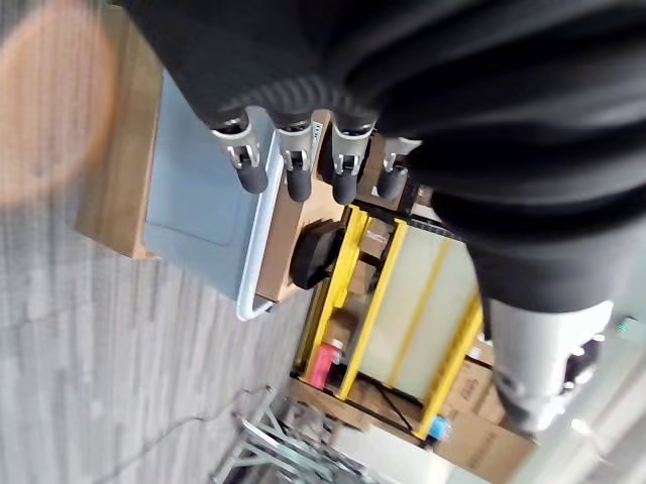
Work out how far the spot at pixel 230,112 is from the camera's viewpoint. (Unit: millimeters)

100 mm

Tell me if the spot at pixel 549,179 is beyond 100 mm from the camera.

no

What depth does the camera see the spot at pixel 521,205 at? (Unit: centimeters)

6 cm

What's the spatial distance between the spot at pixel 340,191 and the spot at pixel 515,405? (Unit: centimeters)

12 cm

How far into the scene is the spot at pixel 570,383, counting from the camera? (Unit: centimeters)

8 cm

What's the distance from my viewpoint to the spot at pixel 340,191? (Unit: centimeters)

17 cm

